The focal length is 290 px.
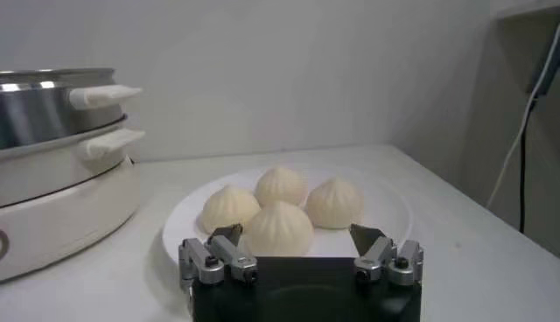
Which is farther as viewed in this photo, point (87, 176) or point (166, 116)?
point (166, 116)

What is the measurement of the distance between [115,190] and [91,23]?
17.45 inches

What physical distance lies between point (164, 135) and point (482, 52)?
0.743 m

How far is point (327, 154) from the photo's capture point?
0.670 meters

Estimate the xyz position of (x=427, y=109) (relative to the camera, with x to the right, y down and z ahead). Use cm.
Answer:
(33.7, -12.2, 66.6)

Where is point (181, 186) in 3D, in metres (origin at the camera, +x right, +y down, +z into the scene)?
(-0.194, 0.047, 0.545)

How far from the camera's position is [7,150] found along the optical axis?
0.908 ft

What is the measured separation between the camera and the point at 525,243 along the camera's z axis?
0.325 metres

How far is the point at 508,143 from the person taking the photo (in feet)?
2.049

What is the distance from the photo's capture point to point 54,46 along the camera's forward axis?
62.3 centimetres

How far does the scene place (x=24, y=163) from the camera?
0.954ft

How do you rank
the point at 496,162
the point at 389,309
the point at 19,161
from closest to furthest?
the point at 389,309 → the point at 19,161 → the point at 496,162

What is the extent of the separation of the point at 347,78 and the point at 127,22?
49.1cm

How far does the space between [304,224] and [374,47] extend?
468 millimetres

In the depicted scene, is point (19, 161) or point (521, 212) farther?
point (521, 212)

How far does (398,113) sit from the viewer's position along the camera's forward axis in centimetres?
66.8

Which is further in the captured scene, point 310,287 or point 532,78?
point 532,78

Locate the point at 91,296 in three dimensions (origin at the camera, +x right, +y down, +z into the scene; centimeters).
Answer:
(-19.8, 13.8, 29.3)

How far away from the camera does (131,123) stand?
671 millimetres

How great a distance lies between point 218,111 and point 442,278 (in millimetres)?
542

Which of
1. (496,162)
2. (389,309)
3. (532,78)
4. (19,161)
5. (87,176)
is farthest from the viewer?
(496,162)

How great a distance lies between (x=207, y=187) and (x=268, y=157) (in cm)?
25.3

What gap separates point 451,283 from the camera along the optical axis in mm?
276
